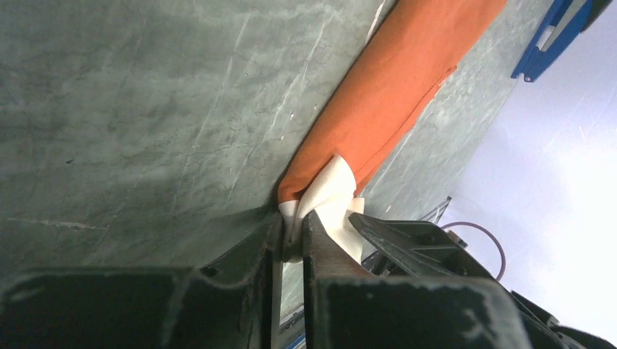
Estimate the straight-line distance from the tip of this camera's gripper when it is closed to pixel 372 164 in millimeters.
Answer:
62

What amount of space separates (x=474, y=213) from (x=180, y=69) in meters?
0.764

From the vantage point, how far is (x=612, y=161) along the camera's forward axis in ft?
1.834

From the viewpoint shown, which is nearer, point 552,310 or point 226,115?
point 226,115

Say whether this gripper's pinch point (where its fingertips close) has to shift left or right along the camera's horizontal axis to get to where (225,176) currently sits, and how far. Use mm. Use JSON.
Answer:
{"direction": "left", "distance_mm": 23}

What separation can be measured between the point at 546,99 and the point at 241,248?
2.387ft

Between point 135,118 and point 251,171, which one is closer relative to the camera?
point 135,118

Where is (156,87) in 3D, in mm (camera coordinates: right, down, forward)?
(-37, -22, 76)

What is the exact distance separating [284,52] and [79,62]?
0.058 meters

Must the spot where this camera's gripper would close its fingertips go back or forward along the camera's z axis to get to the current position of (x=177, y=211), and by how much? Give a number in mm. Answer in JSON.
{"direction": "back", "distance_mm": 47}

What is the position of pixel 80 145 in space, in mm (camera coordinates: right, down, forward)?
(-51, -7, 70)

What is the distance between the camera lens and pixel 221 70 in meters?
0.088

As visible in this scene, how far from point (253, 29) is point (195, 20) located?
1.8 cm

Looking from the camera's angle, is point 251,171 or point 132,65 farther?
point 251,171

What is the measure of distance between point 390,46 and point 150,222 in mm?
115

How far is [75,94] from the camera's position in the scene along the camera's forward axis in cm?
6.4

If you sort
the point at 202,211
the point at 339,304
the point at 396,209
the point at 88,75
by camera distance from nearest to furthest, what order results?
the point at 339,304 → the point at 88,75 → the point at 202,211 → the point at 396,209

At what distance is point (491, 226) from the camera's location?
2.266 feet

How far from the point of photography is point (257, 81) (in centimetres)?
10.0

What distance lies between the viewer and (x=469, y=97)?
1.126 ft

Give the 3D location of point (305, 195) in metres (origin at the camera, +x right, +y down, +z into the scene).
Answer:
(-0.001, 0.009, 0.140)

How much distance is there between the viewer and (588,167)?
0.578 m

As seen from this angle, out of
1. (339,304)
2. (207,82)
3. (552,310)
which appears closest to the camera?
(339,304)

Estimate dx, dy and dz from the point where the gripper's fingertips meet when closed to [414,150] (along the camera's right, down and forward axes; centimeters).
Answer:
(10.2, -4.0, 13.3)

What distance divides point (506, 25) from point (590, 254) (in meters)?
0.538

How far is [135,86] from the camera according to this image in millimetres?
72

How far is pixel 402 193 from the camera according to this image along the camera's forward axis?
33.4 centimetres
